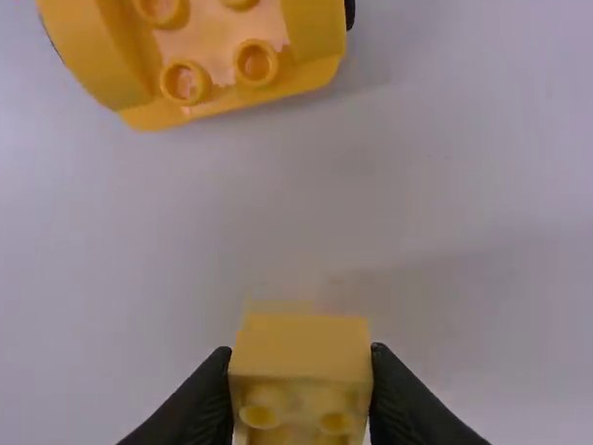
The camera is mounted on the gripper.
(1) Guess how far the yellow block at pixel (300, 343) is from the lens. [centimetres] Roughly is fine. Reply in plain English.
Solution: 9 centimeters.
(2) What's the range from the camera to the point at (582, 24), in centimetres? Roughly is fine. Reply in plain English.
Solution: It's roughly 9 centimeters from the lens.
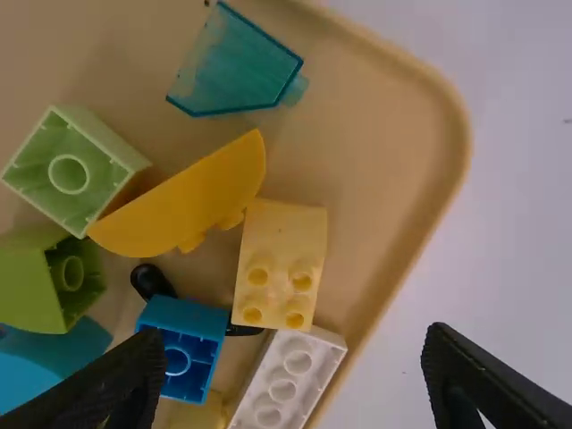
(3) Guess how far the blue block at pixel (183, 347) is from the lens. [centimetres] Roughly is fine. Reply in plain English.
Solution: 13 centimeters.
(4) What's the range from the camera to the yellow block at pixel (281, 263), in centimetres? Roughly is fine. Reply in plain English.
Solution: It's roughly 13 centimeters from the lens.
